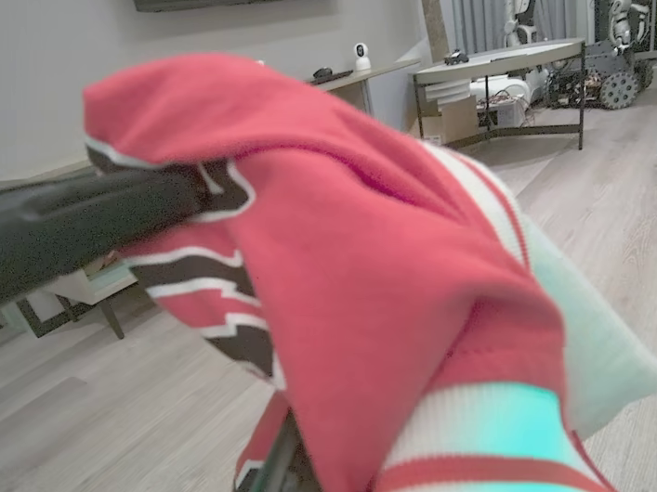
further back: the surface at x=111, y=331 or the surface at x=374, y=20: The surface at x=374, y=20.
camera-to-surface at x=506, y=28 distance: 3.14 metres.
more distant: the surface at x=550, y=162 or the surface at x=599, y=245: The surface at x=550, y=162.
